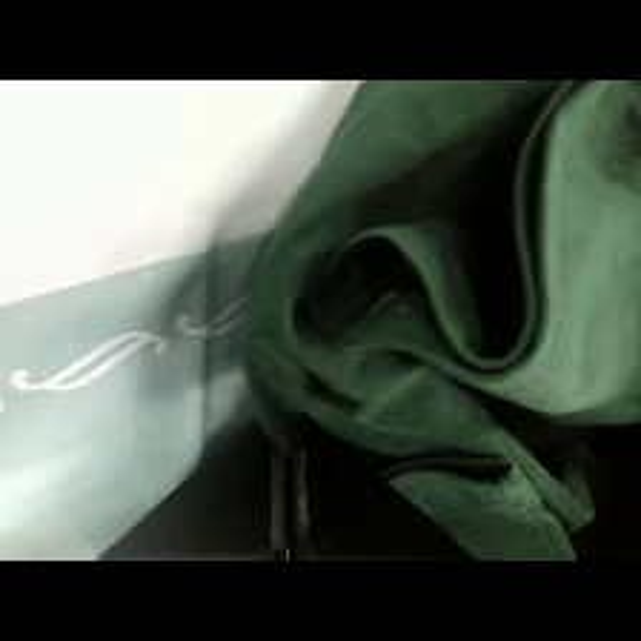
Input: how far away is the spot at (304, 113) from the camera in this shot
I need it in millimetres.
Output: ~139 mm.
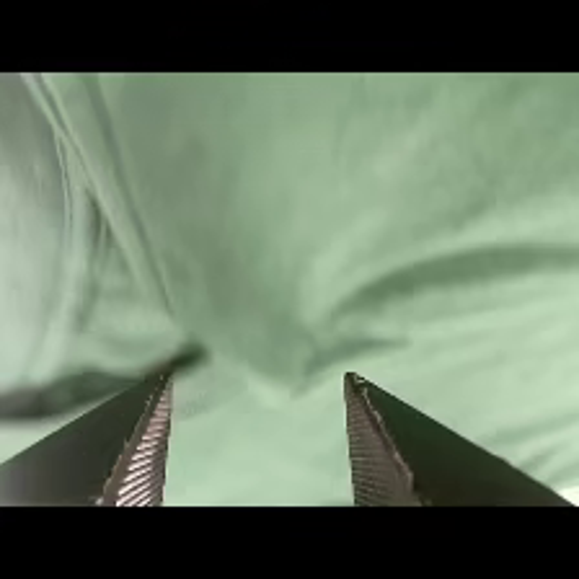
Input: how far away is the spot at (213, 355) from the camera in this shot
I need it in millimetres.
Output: ~209 mm.
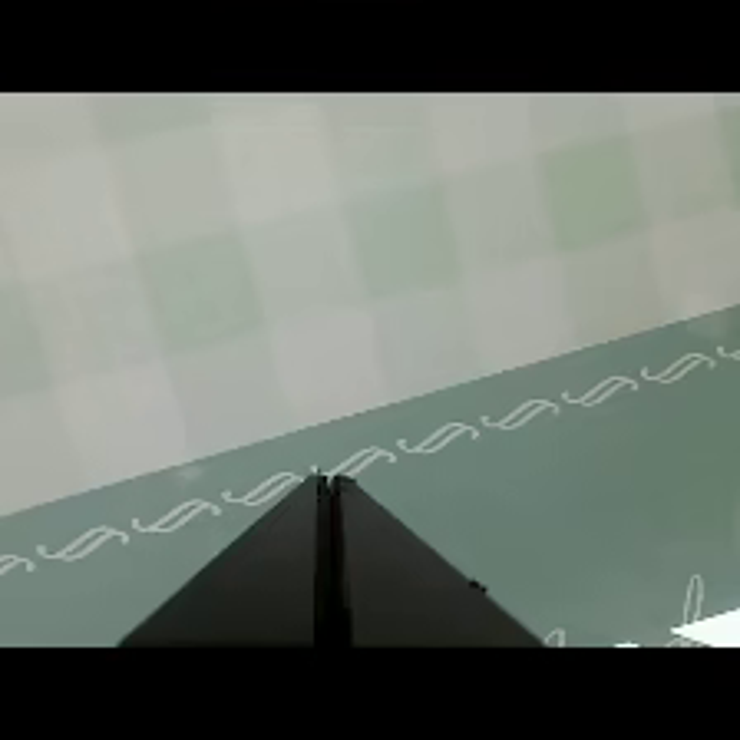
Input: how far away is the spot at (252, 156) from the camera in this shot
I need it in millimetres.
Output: ~283 mm.
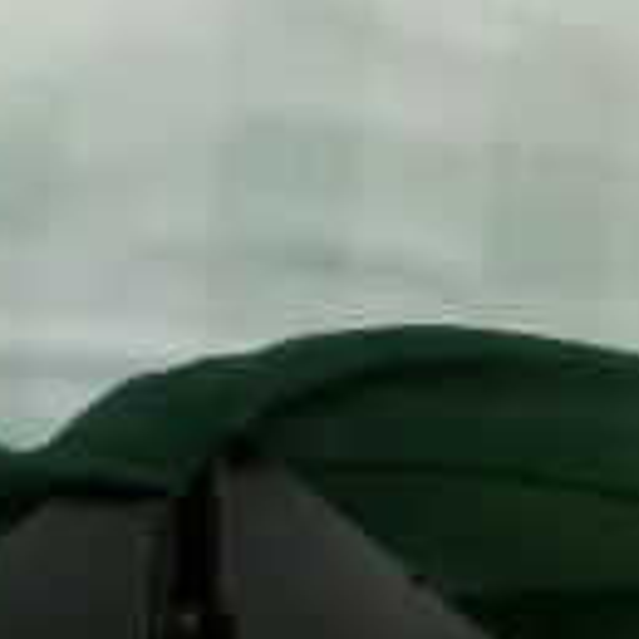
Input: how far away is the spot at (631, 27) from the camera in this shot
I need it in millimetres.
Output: ~325 mm.
